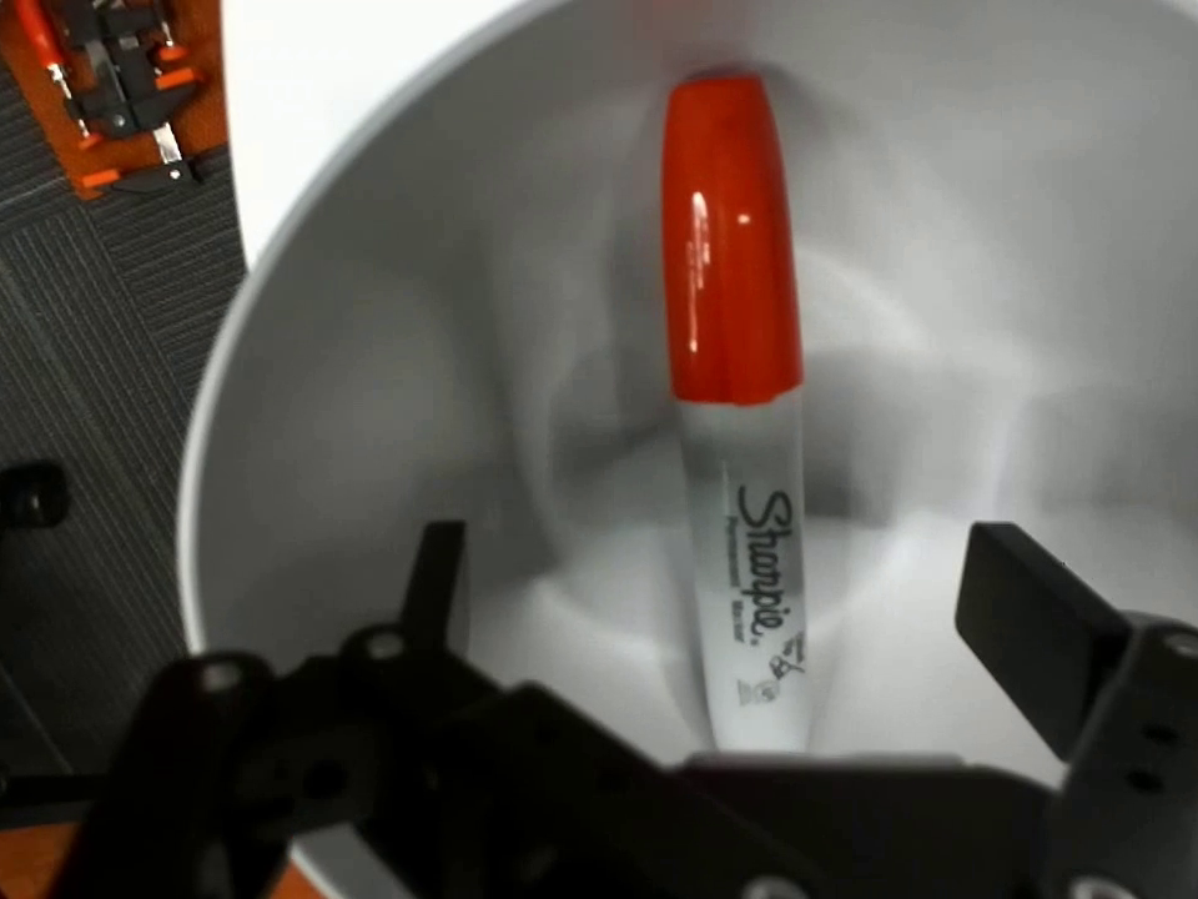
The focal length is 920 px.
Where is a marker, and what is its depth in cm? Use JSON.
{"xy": [740, 375], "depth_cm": 15.0}
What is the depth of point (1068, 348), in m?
0.163
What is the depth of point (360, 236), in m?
0.123
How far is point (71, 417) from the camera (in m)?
0.960
